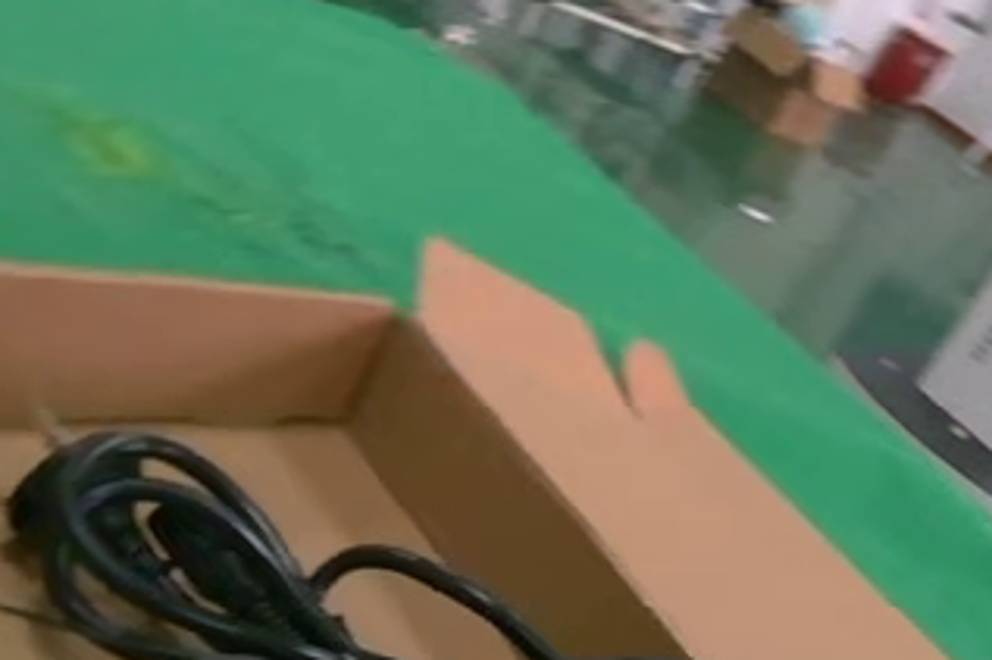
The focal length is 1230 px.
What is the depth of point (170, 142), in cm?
59.0
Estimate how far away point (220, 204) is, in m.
0.56
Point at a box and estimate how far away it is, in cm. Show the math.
Pixel: (796, 92)
Edge pixels: (731, 47), (840, 120)
Size in pixels = √((840 − 731)² + (120 − 47)²) = 131 px
Actual size ≈ 59.4 cm
Depth = focal length × actual size / size in pixels = 1230 × 59.4 / 131 = 557.7 cm
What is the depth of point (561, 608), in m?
0.39
